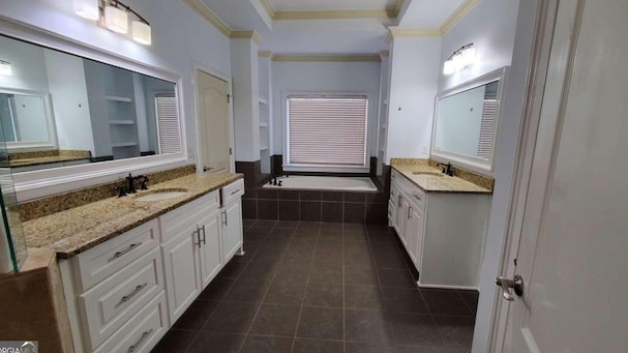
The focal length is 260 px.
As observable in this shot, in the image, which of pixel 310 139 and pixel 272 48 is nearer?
pixel 272 48

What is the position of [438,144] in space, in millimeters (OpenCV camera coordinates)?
(1554, -402, 3247)

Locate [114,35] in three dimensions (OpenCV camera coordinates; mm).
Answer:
(-1332, -939, 1726)

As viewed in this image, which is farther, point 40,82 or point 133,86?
point 133,86

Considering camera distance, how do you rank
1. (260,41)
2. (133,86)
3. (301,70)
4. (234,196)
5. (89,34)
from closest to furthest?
(89,34), (133,86), (234,196), (260,41), (301,70)

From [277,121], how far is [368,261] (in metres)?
3.10

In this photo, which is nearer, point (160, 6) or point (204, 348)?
point (204, 348)

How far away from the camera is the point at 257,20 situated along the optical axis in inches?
118

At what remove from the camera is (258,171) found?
3.85 metres

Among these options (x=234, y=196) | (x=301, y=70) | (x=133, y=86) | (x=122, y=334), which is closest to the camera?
(x=122, y=334)

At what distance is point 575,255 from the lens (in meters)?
0.54

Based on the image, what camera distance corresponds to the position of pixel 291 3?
3050 millimetres

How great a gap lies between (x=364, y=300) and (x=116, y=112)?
2305 mm

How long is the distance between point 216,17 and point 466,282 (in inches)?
144

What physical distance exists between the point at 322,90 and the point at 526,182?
4147 mm

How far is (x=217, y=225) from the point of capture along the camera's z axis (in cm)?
220

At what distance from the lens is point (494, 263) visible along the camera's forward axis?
4.03 ft

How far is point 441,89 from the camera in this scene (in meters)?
3.18

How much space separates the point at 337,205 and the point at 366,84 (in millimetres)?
2277

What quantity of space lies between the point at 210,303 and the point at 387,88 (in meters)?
3.35

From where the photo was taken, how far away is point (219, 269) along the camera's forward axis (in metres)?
2.24

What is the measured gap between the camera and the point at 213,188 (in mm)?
2095

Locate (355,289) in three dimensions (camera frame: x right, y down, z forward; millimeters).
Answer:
(347, 944, 2193)
